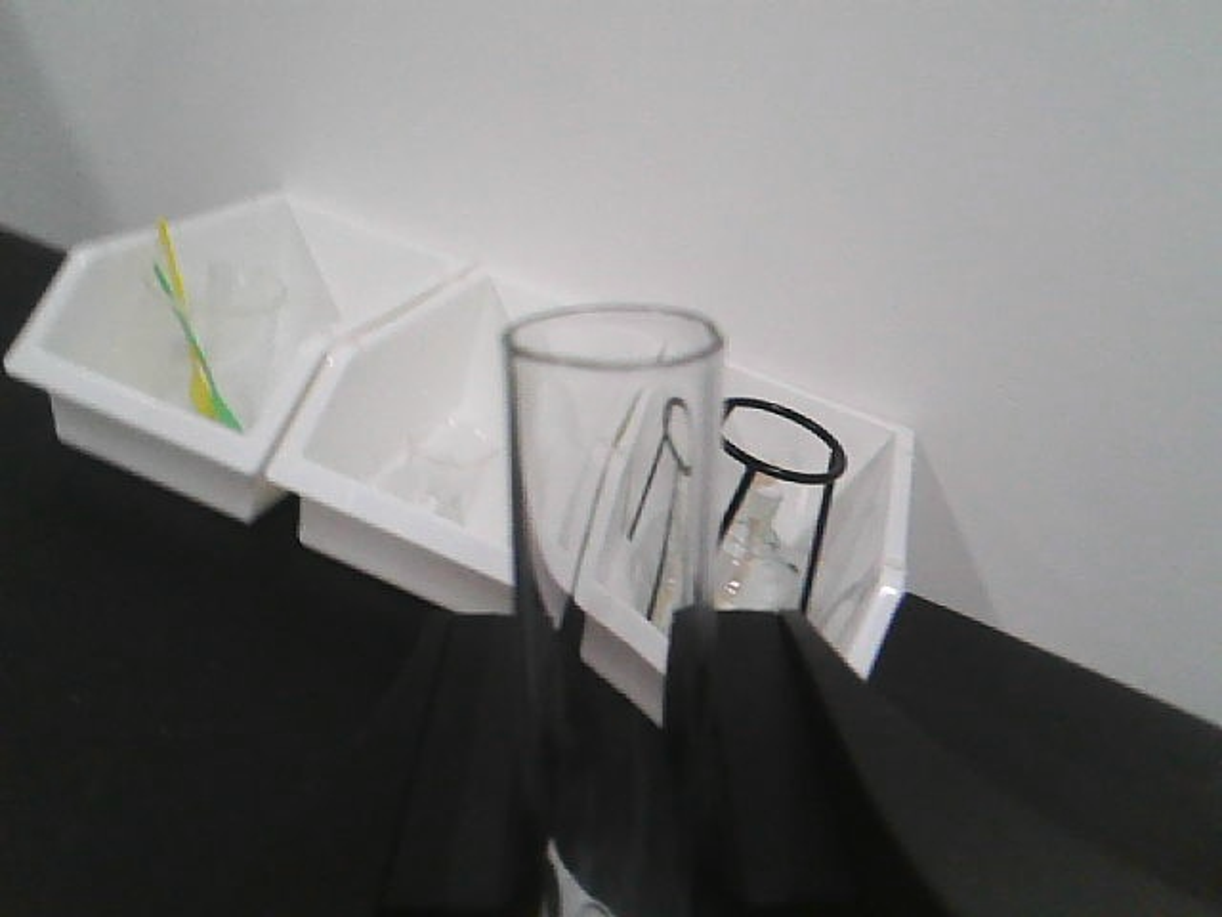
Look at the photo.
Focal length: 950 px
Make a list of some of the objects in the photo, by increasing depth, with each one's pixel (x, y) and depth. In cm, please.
- white plastic bin: [350, 453]; 52.5 cm
- clear plastic bottle: [753, 568]; 53.3 cm
- white plastic bin: [111, 358]; 54.6 cm
- yellow and green toothbrush: [207, 398]; 57.8 cm

